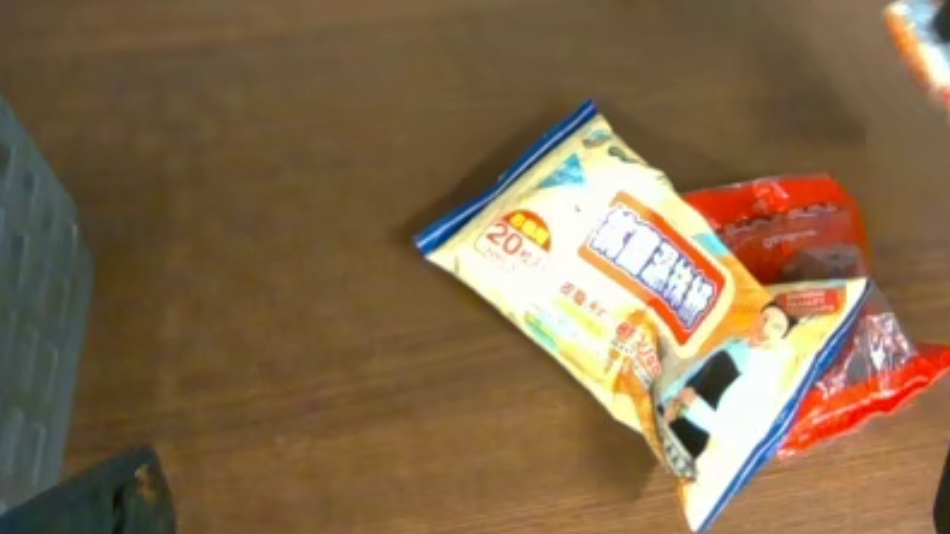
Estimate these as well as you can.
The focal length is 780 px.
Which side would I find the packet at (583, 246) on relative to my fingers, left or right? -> right
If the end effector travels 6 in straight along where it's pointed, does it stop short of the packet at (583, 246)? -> Yes.
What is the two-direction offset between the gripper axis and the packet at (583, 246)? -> 0.5 in to the right; 4.8 in down.
